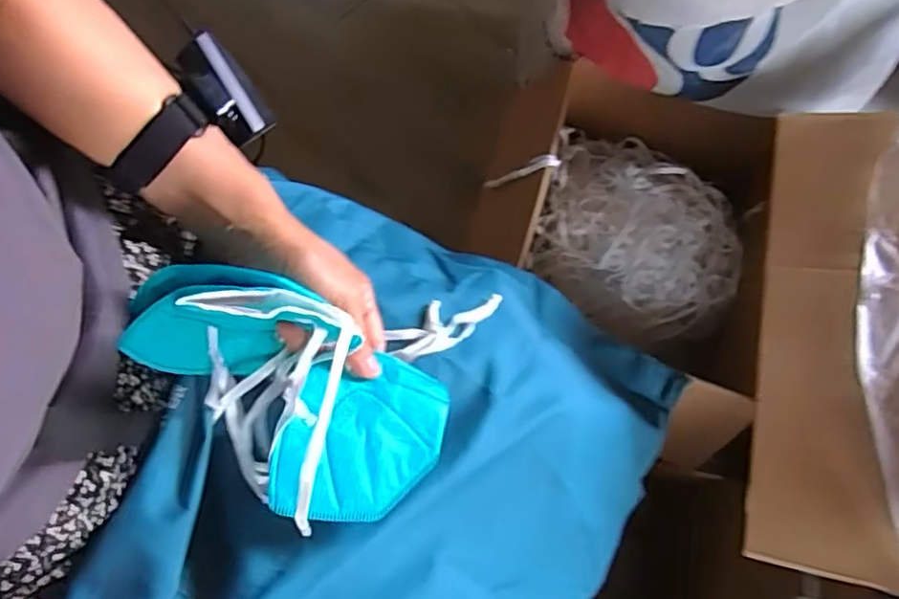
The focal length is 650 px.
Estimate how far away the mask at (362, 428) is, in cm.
42.5
